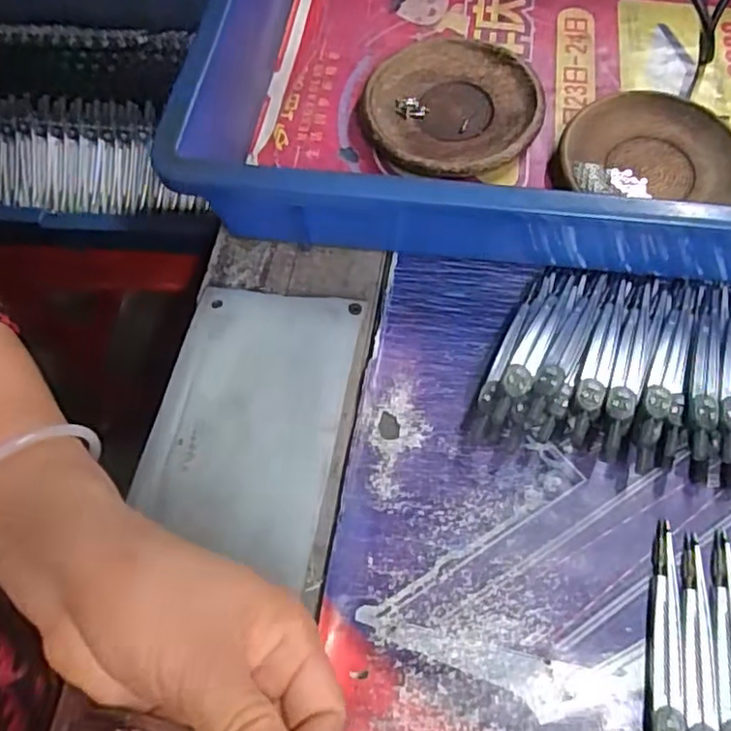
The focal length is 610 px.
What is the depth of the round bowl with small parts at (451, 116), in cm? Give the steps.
Opposite edges: (357, 107), (544, 107)
Real size ≈ 12.4 cm
Size in pixels = 544 - 357 = 187 px
Depth = focal length × real size / size in pixels = 610 × 12.4 / 187 = 40.4 cm
